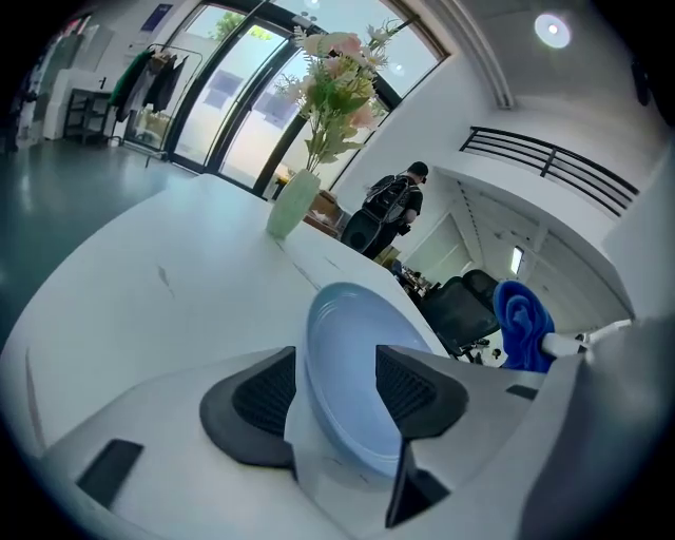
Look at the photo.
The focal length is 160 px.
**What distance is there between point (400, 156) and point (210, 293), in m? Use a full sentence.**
Taking depth into account, point (400, 156) and point (210, 293) are 2.9 m apart.

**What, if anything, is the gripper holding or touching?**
The gripper's jaws are open around part of a light blue plate, but it is not clear that they are gripping it.

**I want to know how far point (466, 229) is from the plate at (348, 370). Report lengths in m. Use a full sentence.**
In the real scene, point (466, 229) and the plate at (348, 370) are separated by 4.9 m, point to point.

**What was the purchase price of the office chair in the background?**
The price of the chair cannot be determined from the photo.

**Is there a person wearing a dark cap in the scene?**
Yes, there is.

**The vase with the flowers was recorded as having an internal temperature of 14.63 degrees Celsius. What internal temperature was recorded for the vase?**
The recorded internal temperature of the vase is 14.63 degrees Celsius.

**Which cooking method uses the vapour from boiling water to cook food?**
Steaming.

